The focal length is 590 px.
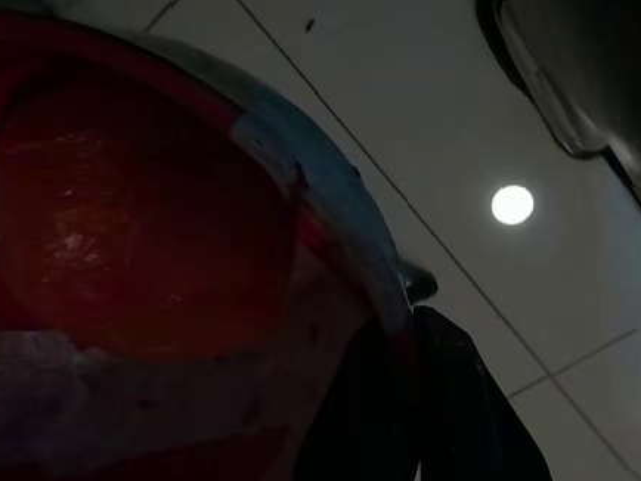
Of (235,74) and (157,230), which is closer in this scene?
(235,74)

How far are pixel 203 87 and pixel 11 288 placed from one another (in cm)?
11.6

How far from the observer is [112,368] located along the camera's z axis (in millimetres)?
171

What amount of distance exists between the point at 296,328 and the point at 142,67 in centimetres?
8.5

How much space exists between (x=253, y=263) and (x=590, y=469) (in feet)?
2.826

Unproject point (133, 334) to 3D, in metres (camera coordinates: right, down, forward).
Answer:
(-0.052, 0.026, 0.167)

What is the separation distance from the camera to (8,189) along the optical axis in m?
0.153

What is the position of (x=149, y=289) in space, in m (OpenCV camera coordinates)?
(-0.045, 0.013, 0.159)

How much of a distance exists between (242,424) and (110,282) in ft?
0.170

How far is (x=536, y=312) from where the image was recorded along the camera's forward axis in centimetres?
76.5

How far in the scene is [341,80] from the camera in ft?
2.300

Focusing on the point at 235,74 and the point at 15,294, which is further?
the point at 15,294

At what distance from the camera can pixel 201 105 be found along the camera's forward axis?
79 millimetres

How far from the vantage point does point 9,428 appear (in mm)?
160

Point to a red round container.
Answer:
[111,393]

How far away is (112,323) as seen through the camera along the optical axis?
0.546 ft

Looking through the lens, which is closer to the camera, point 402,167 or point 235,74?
point 235,74

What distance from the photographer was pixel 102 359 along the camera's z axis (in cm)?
17.2
